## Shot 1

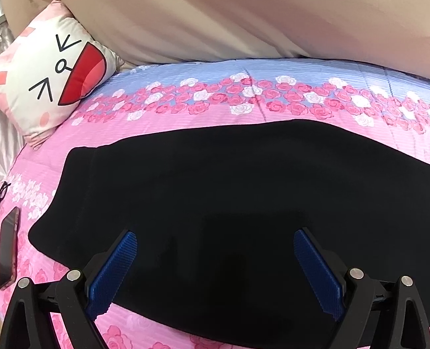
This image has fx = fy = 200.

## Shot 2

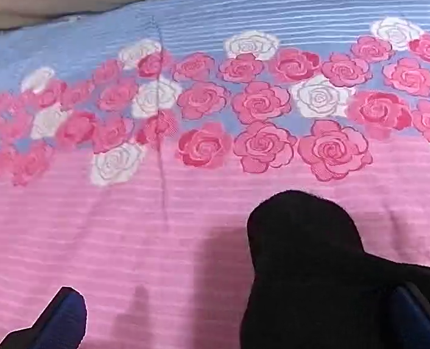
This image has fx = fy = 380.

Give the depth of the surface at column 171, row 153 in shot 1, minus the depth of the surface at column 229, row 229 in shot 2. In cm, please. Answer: 5.1
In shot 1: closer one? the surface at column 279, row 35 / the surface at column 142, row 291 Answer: surface at column 142, row 291
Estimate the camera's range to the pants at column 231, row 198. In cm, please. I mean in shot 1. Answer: 18.5
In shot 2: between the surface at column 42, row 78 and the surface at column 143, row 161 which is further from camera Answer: surface at column 42, row 78
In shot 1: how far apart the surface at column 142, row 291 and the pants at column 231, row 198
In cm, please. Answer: 11.8
